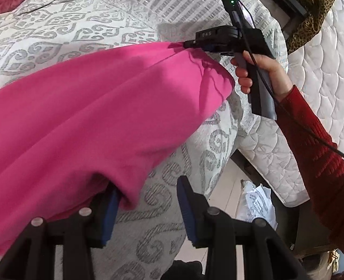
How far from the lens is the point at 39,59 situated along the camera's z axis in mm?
150

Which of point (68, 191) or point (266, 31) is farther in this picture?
point (266, 31)

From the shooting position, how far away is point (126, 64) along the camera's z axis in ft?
0.62

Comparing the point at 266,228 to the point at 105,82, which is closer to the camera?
the point at 266,228

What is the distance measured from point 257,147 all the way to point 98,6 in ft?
2.84

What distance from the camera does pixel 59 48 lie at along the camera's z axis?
174 millimetres

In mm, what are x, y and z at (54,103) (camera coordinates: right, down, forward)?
(-107, -35, 122)

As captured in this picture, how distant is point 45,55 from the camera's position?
158mm

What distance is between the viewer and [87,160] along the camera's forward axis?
0.353 ft

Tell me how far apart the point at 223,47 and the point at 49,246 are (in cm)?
31.4

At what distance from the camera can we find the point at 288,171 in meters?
0.73

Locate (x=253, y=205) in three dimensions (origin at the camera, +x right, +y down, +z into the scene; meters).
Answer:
(0.460, 0.352, 0.782)

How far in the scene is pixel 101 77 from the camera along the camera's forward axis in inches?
6.34

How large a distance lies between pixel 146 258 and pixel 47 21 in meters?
0.40

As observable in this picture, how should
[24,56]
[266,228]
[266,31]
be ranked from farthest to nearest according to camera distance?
[266,31] > [24,56] > [266,228]

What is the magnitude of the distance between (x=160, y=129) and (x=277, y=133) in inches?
29.16

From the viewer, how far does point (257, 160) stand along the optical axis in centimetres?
80.5

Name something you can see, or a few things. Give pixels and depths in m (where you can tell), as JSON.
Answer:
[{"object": "white plastic bag", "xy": [258, 200], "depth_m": 0.808}, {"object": "patterned grey-white bedspread", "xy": [43, 31]}, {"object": "pink pants", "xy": [62, 120]}, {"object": "bare white quilted mattress", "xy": [318, 98]}]
